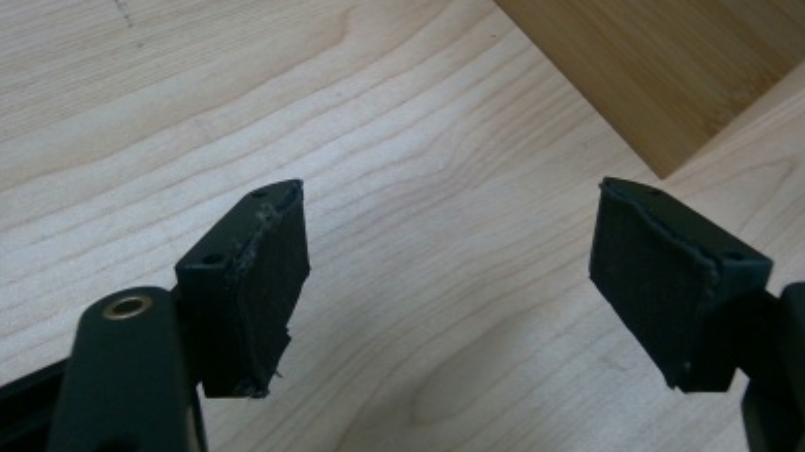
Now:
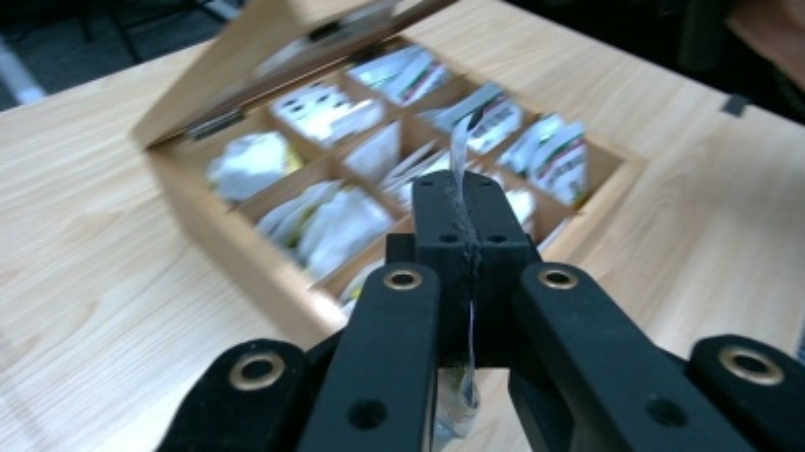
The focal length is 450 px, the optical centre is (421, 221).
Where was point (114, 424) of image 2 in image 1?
[227, 20]
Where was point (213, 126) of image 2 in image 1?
out of view
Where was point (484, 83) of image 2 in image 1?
out of view
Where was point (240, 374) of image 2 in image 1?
on the gripper
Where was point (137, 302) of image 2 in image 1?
out of view
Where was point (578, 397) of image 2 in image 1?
on the gripper
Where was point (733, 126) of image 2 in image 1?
out of view
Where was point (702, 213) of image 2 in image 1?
out of view
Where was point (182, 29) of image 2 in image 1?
out of view
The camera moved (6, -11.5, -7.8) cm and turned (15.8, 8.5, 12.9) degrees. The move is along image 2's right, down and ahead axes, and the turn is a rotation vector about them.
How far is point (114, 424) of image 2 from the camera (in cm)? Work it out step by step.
Same point in image 1: (227, 20)
Lens distortion: small
Corrected for the turn = (227, 20) rotated by (-15.8, -8.5, -12.9) degrees = (131, 199)
Parallax in y = 199 - 424 = -225 px
Pixels from centre = 199 - 221 = -22 px
Depth = (focal length × move down - pixels from centre × move ahead) / parallax = (450 × (-11.5) - (-22) × (-7.8)) / (-225) = (-5175 - 171.6) / (-225) = -5346.6 / (-225) = 23.8 cm
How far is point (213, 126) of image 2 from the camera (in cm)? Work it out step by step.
Same point in image 1: out of view, so can't triangulate
Depth ≈ 29.0 cm
